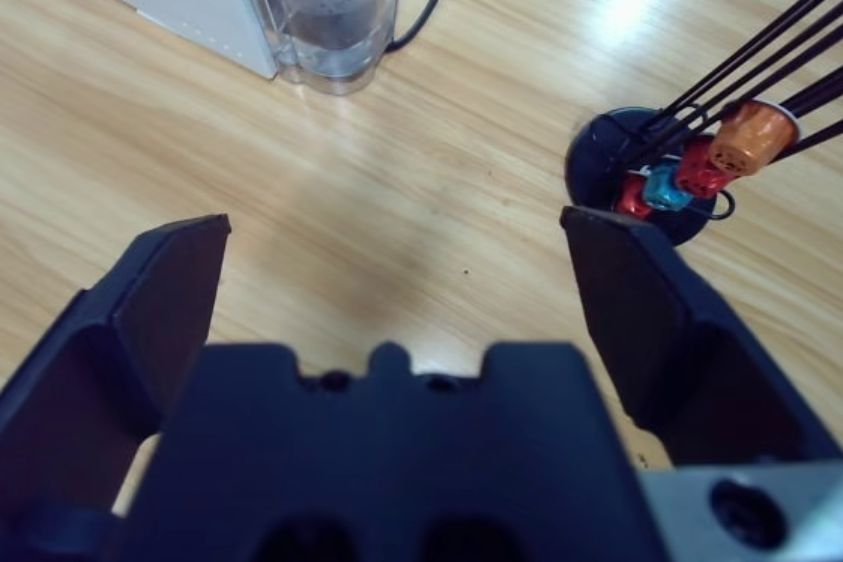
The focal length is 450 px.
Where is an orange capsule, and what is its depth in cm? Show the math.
Pixel: (752, 138)
Opposite edges: (734, 115), (770, 161)
Span in the image = √((770 − 734)² + (161 − 115)²) = 58 px
Actual span ≈ 2.7 cm
Distance from the camera = focal length × actual span ÷ span in the image = 450 × 2.7 ÷ 58 = 20.9 cm
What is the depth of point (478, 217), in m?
0.33
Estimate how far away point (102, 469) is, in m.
0.07
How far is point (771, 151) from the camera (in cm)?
20.3
